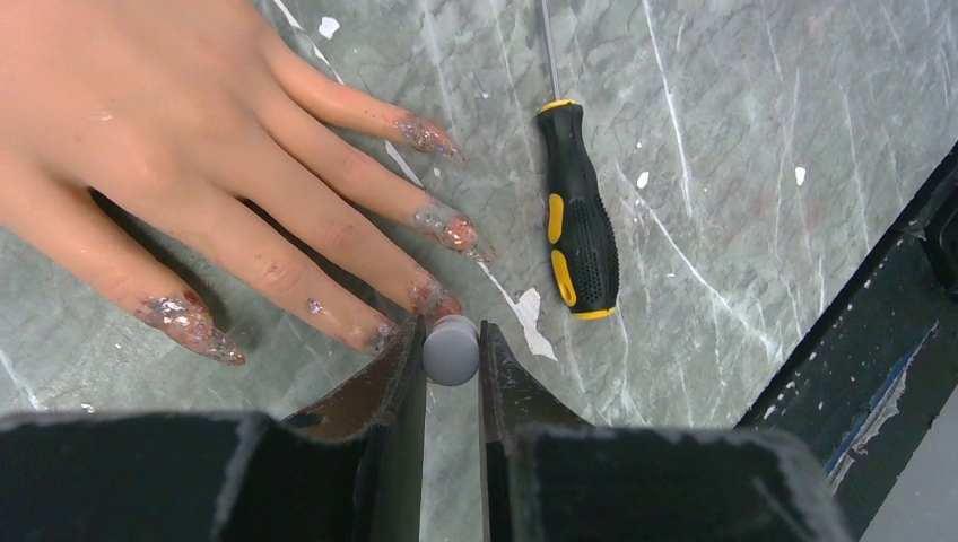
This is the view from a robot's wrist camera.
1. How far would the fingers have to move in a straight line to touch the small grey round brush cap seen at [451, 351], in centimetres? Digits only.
2.4
